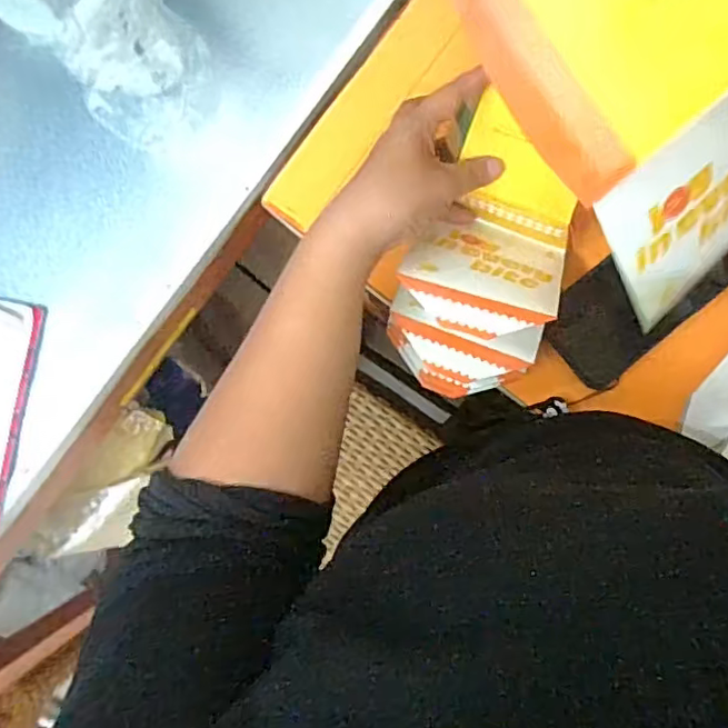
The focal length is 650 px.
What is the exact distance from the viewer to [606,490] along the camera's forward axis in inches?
14.81

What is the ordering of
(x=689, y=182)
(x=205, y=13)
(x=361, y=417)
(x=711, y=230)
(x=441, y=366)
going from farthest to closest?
(x=361, y=417)
(x=205, y=13)
(x=441, y=366)
(x=711, y=230)
(x=689, y=182)

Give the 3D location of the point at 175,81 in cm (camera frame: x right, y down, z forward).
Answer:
(-14.2, -21.9, 53.2)

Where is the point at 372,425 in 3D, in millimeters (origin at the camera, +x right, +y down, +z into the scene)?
(18, 85, 898)

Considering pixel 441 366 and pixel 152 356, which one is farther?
pixel 152 356

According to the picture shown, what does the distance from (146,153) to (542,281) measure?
34.1 cm

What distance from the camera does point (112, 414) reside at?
0.612 m

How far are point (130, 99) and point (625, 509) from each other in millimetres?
471

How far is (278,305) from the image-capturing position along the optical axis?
15.48 inches

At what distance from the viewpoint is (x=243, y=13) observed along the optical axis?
0.543 metres

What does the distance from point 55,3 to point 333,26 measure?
19.8 cm

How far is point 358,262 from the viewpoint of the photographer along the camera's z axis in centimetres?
40.4

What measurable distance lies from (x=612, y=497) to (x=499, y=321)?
128 mm

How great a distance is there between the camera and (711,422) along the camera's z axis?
0.502 metres

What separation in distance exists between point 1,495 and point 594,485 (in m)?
0.466

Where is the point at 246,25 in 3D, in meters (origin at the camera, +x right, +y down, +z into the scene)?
(-0.090, -0.272, 0.543)

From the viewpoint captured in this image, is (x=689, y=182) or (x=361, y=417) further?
(x=361, y=417)

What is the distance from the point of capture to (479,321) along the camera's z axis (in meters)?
0.407

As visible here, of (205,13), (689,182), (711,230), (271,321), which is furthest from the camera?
(205,13)

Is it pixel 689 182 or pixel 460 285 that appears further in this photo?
pixel 460 285

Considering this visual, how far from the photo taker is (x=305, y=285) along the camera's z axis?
395 millimetres

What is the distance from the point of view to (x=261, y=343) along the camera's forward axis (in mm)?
389

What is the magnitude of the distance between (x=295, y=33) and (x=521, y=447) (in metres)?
0.382
